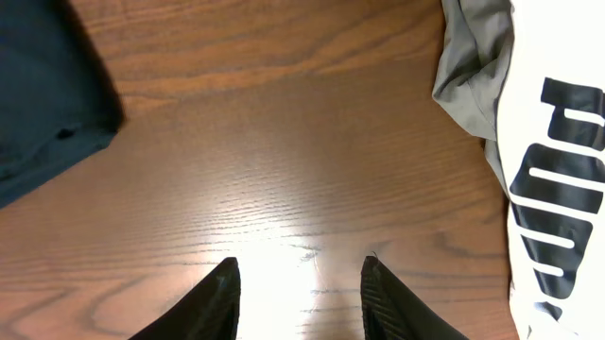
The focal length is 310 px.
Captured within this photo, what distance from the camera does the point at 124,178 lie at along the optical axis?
0.319 meters

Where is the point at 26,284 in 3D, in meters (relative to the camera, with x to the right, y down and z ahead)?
(-0.309, 0.132, 0.345)

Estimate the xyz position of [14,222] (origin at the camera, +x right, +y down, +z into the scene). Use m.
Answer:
(-0.311, 0.059, 0.331)

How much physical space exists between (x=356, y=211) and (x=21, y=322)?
40.7 centimetres

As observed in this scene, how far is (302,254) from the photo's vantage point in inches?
12.96

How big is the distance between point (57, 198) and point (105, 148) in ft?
0.265

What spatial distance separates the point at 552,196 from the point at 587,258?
0.068m

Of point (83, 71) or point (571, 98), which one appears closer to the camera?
point (571, 98)

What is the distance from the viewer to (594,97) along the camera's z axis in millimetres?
265

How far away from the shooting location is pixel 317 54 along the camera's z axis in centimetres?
29.2

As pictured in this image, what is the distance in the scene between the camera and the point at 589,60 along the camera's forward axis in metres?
0.257

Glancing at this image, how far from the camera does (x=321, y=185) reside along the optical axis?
315 mm

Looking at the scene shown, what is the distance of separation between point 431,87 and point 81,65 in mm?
336

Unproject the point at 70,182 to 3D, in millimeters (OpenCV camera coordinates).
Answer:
(-243, 15, 321)

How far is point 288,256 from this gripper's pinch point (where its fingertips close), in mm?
243

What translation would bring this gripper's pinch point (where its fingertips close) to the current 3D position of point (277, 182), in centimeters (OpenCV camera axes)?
(-2.3, -2.0, 22.1)

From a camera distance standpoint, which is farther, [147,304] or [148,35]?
[147,304]

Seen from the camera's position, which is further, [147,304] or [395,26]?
[147,304]

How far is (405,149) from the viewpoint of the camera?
0.306 m

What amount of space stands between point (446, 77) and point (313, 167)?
15.0 centimetres

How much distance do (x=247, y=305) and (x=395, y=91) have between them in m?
0.278

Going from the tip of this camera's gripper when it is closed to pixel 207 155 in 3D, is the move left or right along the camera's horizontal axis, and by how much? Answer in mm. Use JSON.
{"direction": "left", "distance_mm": 94}

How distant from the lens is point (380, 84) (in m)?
0.295

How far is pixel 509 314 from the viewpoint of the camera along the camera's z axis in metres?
0.335

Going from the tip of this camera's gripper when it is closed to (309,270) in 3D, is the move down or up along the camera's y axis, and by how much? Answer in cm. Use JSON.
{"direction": "down", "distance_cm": 7.6}
